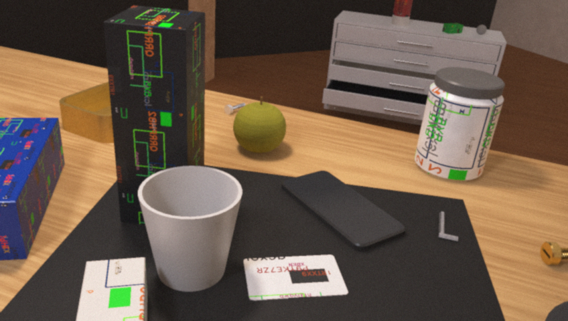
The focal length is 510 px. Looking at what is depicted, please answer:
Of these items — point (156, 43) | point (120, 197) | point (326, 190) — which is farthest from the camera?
point (326, 190)

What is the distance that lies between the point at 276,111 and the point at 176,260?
0.290 m

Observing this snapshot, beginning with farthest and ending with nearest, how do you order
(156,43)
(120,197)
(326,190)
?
(326,190)
(120,197)
(156,43)

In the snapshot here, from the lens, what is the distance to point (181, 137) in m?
0.456

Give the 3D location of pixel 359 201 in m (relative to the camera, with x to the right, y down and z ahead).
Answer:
(0.083, 0.045, 0.560)

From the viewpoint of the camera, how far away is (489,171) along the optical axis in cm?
66.9

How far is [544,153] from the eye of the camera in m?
2.217

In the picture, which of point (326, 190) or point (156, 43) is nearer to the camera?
point (156, 43)

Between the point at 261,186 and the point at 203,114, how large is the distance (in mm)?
120

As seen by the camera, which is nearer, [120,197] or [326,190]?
[120,197]

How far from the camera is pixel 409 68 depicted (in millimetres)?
2296

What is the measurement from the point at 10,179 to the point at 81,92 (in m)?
0.281

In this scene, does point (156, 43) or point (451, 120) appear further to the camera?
point (451, 120)

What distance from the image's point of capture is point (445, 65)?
2.235m

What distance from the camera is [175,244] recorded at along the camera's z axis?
393 millimetres

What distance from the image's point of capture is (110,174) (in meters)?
0.586

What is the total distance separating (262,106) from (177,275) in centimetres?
28.5

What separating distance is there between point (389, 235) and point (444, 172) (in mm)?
163

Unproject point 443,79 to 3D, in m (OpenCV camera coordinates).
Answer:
(0.188, -0.095, 0.599)

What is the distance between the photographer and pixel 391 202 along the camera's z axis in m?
0.580

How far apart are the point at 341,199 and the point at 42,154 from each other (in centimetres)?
31.2

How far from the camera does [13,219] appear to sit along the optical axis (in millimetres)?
425

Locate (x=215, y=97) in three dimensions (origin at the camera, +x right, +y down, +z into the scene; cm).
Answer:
(-11.3, -10.4, 83.2)
